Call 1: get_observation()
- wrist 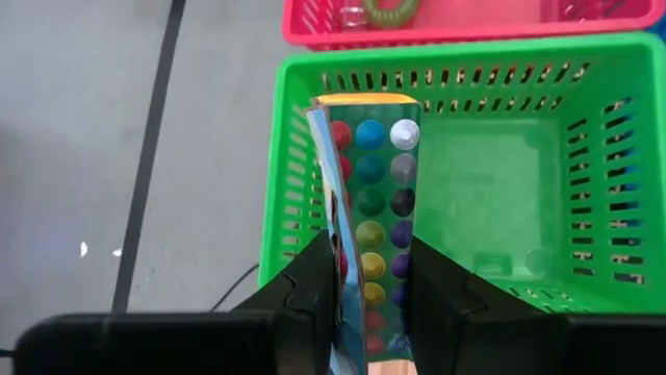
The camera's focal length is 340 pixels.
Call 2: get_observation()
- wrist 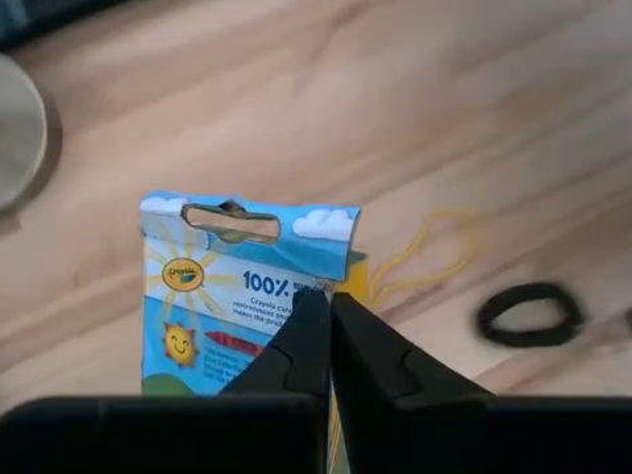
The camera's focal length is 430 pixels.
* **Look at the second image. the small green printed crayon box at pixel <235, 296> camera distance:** 0.11 meters
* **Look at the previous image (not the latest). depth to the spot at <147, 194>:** 1.38 meters
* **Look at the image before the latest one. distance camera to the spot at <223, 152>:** 1.32 meters
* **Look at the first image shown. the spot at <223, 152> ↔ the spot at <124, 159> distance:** 0.48 meters
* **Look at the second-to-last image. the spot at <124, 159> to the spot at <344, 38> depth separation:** 1.28 meters
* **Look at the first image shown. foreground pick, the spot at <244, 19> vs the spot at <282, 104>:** the spot at <282, 104>
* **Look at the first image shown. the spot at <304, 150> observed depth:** 0.17 meters
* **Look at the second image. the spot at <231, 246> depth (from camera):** 0.11 meters
